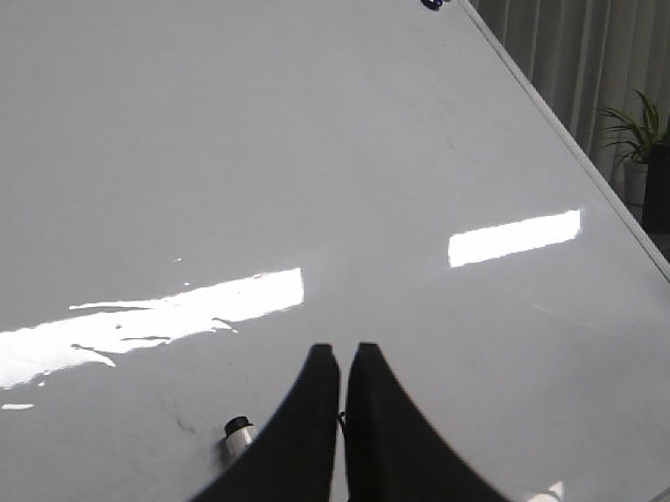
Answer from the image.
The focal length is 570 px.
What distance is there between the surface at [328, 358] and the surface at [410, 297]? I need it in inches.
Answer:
Measured point to point, the surface at [328, 358] and the surface at [410, 297] are 12.8 inches apart.
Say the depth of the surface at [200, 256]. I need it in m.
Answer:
The surface at [200, 256] has a depth from the camera of 0.370 meters.
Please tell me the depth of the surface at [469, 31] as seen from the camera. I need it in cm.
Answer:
The surface at [469, 31] has a depth from the camera of 69.9 centimeters.
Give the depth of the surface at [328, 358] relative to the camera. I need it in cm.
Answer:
The z-distance from the camera to the surface at [328, 358] is 10.9 centimeters.
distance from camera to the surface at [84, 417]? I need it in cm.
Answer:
The distance between the lens and the surface at [84, 417] is 29.6 centimeters.
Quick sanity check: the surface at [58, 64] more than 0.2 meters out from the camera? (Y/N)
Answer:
Y
